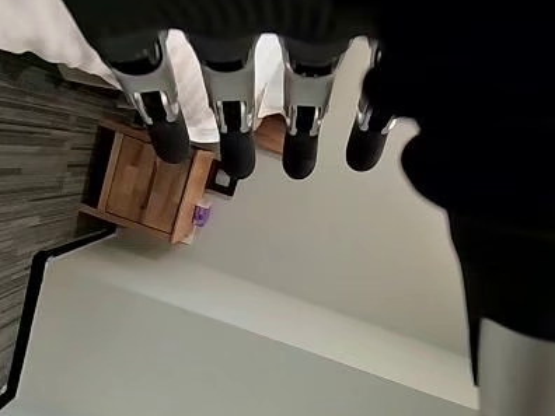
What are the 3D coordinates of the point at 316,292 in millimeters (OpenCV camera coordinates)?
(190, 414, 2111)

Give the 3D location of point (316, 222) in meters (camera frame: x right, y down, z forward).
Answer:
(0.184, 0.069, 2.076)

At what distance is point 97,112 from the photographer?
1741 millimetres

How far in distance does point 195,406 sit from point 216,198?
93.5cm

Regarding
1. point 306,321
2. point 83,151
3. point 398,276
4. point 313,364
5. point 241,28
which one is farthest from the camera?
point 398,276

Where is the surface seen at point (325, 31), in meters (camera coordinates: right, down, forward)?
(0.009, -0.032, 0.086)

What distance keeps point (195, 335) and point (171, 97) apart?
1557 millimetres

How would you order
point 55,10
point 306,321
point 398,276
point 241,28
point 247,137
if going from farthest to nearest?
1. point 398,276
2. point 306,321
3. point 55,10
4. point 247,137
5. point 241,28

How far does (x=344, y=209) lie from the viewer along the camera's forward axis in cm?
206.1

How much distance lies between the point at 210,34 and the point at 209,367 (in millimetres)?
1655

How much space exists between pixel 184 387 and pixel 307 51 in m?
1.697

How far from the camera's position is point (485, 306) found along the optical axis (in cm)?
9.2

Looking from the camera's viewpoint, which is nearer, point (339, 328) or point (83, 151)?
point (83, 151)

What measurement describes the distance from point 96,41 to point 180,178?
67.54 inches

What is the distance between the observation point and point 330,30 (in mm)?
85

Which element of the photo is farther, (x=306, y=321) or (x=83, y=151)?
(x=306, y=321)

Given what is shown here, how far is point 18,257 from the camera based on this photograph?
1515mm

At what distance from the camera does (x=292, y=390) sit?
5.211 ft

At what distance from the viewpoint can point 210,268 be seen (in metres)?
2.125

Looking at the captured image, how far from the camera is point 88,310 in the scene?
5.303ft

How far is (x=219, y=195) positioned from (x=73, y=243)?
0.643m

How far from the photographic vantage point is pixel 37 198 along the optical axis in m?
1.522

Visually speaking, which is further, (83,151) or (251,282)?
(251,282)
